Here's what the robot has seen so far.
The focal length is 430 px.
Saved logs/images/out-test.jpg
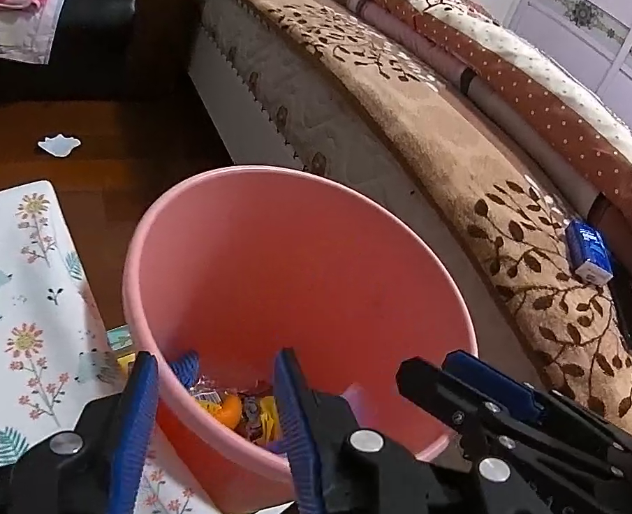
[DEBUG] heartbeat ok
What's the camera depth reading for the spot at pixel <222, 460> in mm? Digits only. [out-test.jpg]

174

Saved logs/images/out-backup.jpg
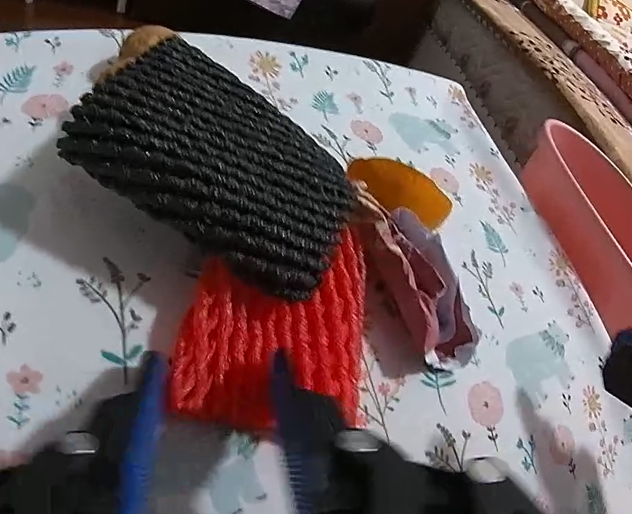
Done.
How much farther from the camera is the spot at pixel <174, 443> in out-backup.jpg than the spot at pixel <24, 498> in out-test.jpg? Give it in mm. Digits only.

62

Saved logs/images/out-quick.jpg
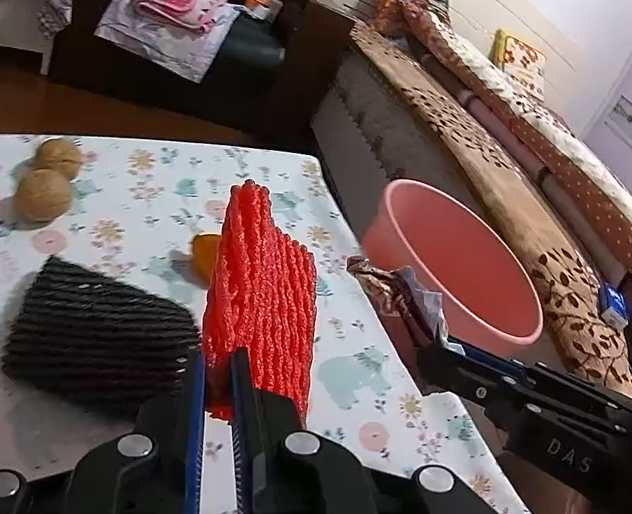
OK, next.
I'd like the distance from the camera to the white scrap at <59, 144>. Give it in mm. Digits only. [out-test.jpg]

939

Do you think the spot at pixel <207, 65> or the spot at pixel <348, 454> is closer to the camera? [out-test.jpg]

spot at pixel <348, 454>

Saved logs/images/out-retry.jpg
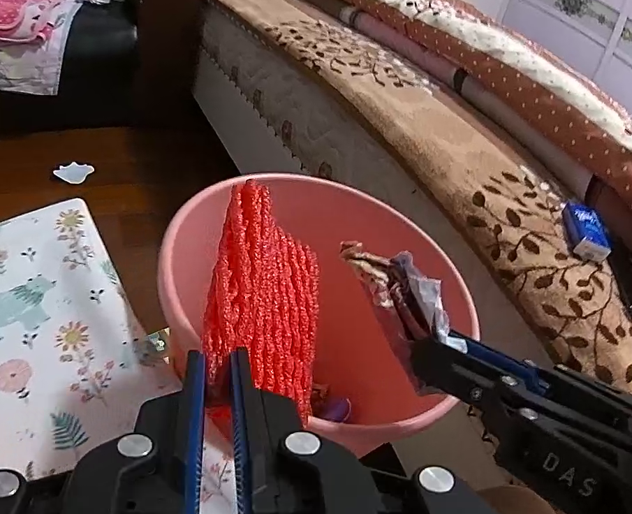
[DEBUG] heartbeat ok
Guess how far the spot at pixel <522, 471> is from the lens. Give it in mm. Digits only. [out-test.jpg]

110

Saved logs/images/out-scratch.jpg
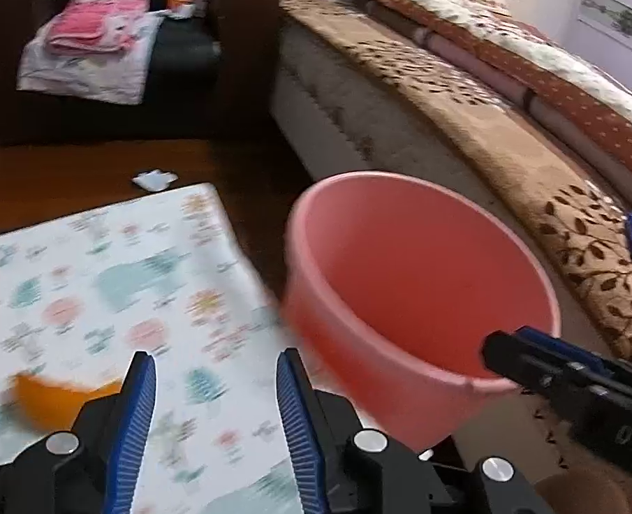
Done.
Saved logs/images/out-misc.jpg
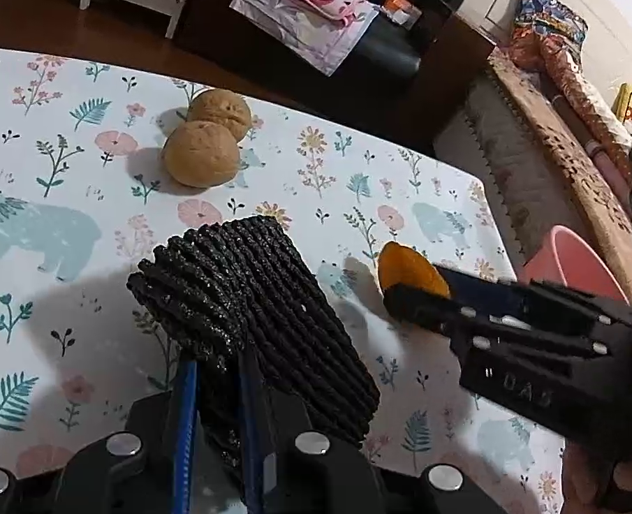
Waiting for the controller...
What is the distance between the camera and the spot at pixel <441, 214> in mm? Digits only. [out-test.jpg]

499

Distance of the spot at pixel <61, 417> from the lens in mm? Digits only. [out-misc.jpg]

119

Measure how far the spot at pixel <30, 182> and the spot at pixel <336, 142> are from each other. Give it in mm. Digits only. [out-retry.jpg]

804

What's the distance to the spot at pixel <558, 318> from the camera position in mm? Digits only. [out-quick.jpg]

572

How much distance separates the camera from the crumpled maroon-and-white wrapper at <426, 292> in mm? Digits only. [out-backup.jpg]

166

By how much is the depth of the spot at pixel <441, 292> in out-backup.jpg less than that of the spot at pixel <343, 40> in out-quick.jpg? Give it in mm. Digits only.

1127

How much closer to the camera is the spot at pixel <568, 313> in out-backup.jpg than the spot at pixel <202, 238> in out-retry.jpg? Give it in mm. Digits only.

60

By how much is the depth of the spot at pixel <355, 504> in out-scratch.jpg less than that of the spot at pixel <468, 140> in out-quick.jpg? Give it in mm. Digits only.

850

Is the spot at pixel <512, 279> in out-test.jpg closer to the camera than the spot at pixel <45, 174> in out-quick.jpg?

No.

